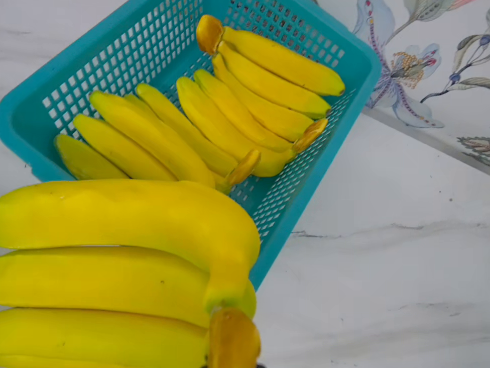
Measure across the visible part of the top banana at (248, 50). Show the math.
Actual size ~ 17.8 cm
Endpoints: (197, 29), (344, 89)
Size in the image = sqrt((344 - 197)**2 + (89 - 29)**2) = 159 px
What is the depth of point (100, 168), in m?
0.34
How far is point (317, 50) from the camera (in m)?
0.44
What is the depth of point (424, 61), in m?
0.46
